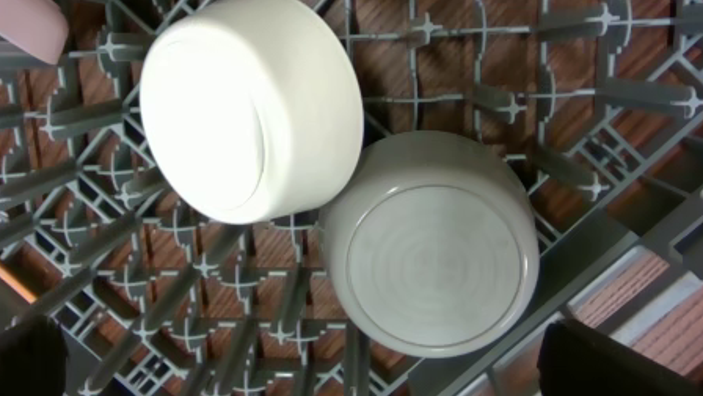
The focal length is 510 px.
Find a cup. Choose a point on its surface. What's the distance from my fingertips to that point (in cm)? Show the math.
Where the fingertips would meet: pixel (300, 345), depth ≈ 9.5 cm
Cup: pixel (429, 245), depth ≈ 24.1 cm
Forward = object depth − fingertip depth = 24.1 − 9.5 = 14.6 cm
Right of the fingertips ≈ 6.1 cm
Down from the fingertips ≈ 0.7 cm
Distance = √(forward² + right² + down²) = √(14.6² + 6.1² + 0.7²) = 15.8 cm
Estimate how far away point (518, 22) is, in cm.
30.0
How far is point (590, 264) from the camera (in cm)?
27.5
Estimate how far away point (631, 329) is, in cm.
23.1
